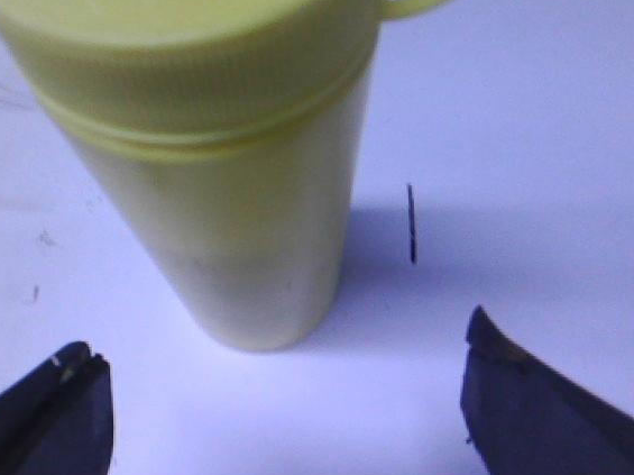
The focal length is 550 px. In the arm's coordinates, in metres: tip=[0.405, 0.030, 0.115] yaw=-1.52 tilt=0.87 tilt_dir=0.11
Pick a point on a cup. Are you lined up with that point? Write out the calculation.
Cup: at (205, 90)
Spot straight below the gripper: (303, 443)
Error right in the picture: about -0.007 m
Error up in the picture: about 0.024 m
Picture right, in the arm's axes = (cos(yaw), sin(yaw)) = (cos(-1.52), sin(-1.52)) = (0.051, -0.999)
Picture up, in the arm's axes = (-sin(yaw), cos(yaw)) = (0.999, 0.051)
Move = error right * picture right + error up * picture up = -0.007 * (0.051, -0.999) + 0.024 * (0.999, 0.051) = (0.024, 0.008) m
Goal = tip + move = (0.405, 0.030) + (0.024, 0.008) = (0.429, 0.038) m
Distance to move = sqrt(0.024^2 + 0.008^2) = 0.025 m
Lined up (within 0.02 m)? 0.025 >= 0.02, so no
